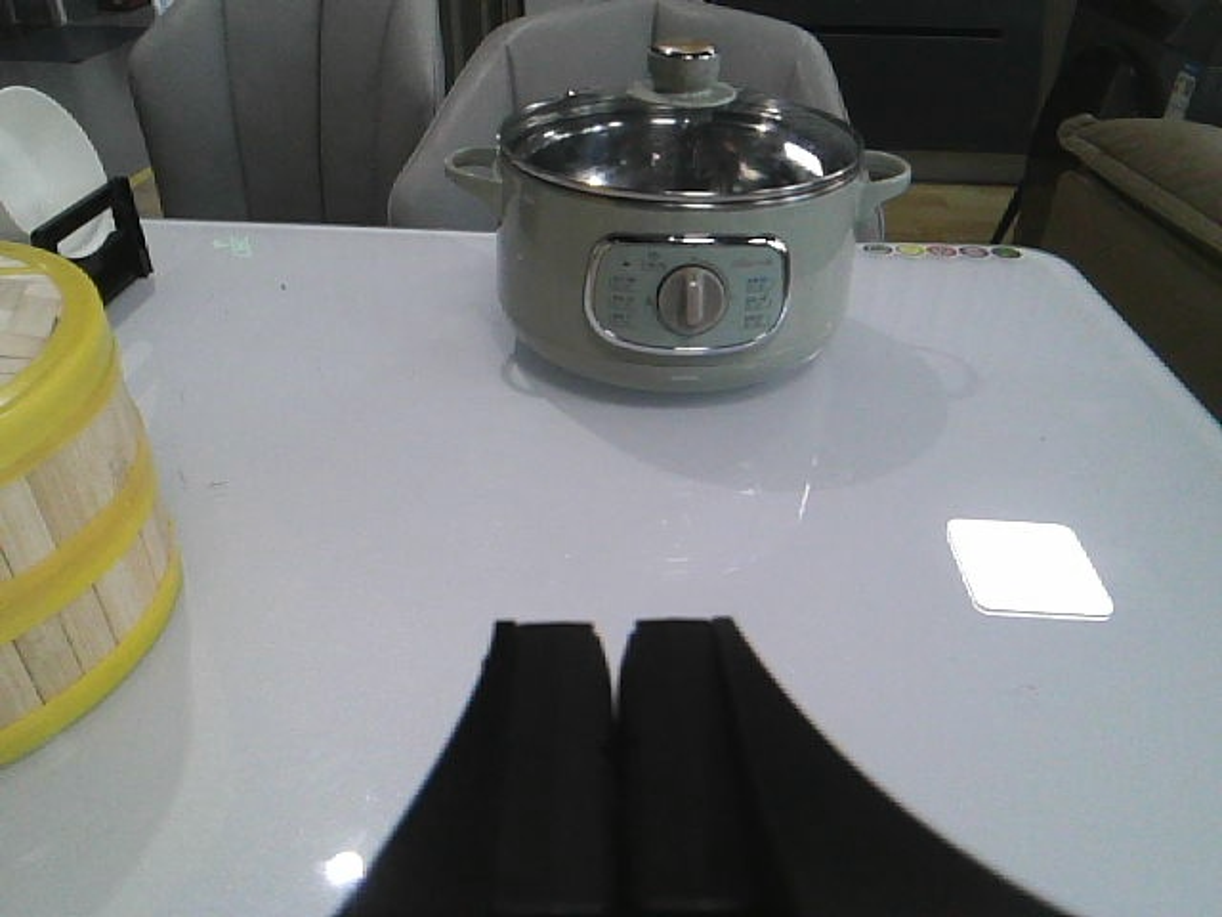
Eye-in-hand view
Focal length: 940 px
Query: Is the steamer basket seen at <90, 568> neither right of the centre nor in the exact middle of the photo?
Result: Yes.
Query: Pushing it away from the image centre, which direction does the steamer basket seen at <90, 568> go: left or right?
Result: Left.
